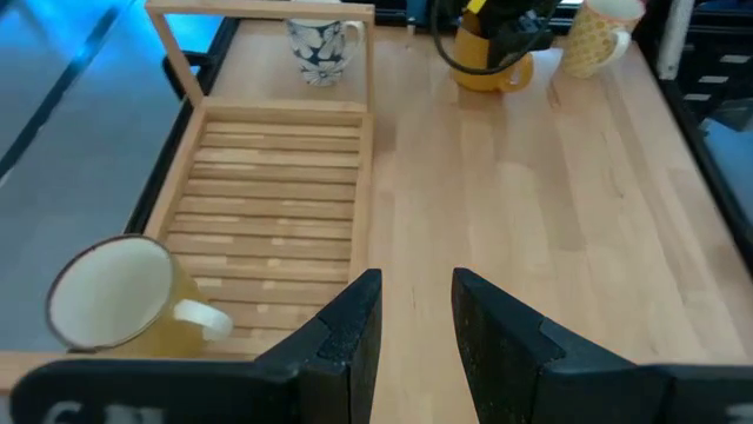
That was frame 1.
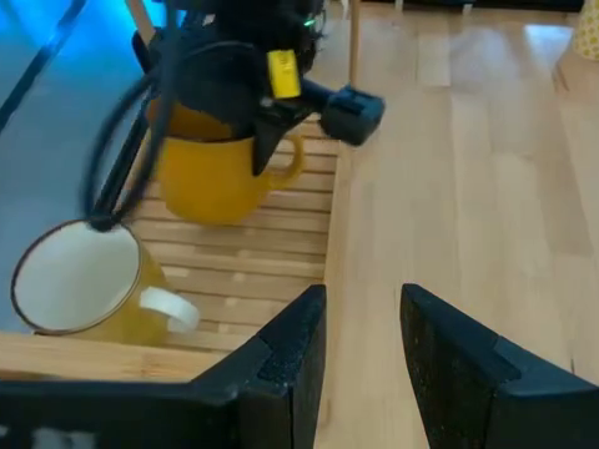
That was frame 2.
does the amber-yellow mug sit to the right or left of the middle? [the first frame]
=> Left.
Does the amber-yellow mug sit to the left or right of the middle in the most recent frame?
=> Left.
